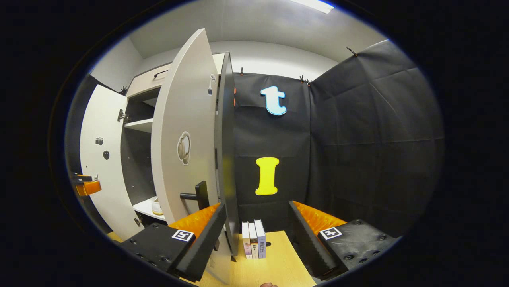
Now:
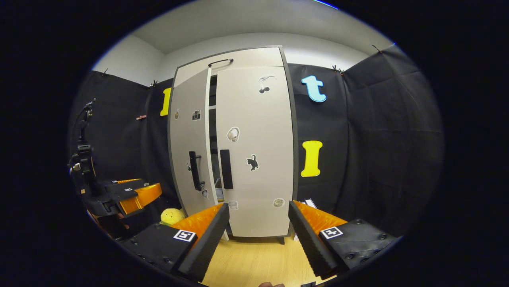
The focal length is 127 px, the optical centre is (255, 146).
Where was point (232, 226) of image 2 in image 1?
hidden
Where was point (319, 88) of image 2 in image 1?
[280, 100]
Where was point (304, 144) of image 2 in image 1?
[257, 161]
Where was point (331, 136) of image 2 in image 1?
[290, 152]
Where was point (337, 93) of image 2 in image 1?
[300, 105]
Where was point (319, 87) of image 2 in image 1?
[280, 98]
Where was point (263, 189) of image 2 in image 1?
hidden
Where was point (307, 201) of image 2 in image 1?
[257, 222]
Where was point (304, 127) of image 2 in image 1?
[259, 143]
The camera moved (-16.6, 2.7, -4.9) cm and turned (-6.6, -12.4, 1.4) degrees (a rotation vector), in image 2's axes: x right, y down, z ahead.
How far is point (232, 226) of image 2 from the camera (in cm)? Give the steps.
Match in image 1: hidden, so can't triangulate
Depth ~ 44.4 cm
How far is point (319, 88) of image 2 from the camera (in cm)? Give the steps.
Match in image 1: (280, 100)
Lens distortion: too large to triangulate
Depth ~ 89.8 cm
